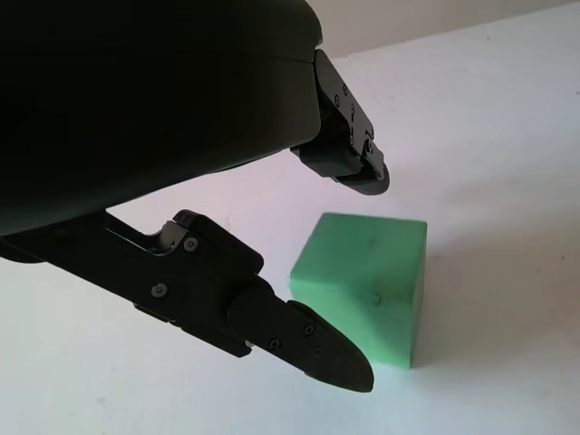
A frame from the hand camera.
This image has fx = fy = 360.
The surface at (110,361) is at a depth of 19.7 centimeters.
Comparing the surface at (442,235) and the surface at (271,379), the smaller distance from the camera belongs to the surface at (271,379).
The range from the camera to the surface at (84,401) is 18.2 centimeters.
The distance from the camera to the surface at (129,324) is 21.1 centimeters.
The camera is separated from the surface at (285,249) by 22.8 centimeters.
